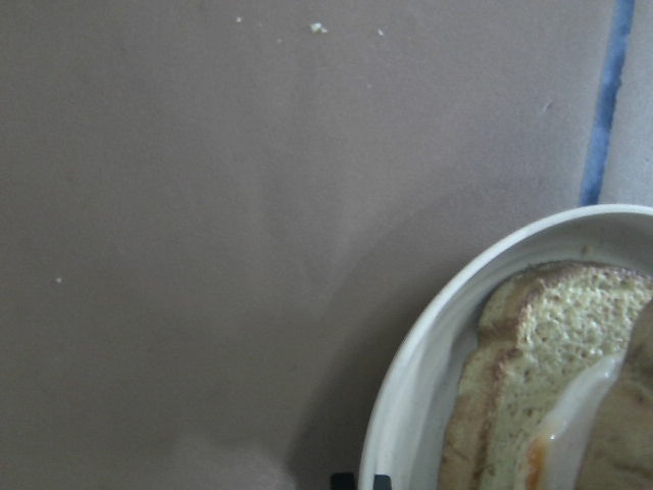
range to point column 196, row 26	14.4 centimeters
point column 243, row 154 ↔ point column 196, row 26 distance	4.1 centimeters
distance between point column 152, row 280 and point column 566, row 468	13.3 centimeters
